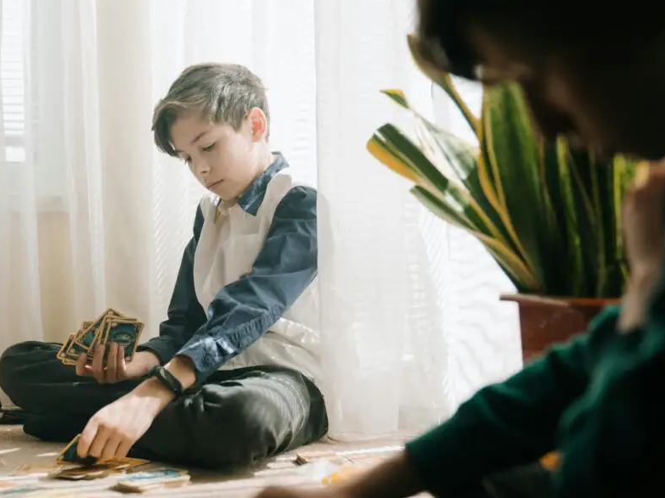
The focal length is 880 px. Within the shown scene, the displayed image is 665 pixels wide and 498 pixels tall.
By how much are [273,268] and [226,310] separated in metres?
0.14

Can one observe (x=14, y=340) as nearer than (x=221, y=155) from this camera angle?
No

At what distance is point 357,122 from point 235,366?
53 cm

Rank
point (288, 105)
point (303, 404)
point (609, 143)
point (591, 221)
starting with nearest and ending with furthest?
point (609, 143)
point (591, 221)
point (303, 404)
point (288, 105)

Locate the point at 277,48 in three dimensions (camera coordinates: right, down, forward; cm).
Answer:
(-13, -46, 202)

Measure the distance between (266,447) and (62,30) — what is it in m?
1.18

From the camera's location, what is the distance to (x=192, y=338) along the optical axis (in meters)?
1.54

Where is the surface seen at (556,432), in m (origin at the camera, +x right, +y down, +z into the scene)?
(0.16, 0.13, 0.64)

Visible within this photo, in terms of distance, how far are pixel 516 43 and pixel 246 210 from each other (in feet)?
4.36

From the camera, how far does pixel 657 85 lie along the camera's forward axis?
0.44 m

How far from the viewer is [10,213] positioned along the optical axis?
6.82 feet

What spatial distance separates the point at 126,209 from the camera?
6.92 ft

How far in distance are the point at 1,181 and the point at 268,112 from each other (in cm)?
67

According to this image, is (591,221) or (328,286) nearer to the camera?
(591,221)

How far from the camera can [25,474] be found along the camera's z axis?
4.67 feet

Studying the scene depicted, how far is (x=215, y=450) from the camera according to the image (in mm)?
1427

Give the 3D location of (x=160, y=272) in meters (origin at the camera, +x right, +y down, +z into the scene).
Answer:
(-0.41, 0.06, 2.09)

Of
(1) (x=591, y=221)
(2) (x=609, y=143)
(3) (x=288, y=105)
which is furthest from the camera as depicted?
(3) (x=288, y=105)

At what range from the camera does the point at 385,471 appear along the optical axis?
661 mm

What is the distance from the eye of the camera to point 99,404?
5.58 ft

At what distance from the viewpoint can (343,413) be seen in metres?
1.68

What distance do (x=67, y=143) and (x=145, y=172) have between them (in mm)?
195
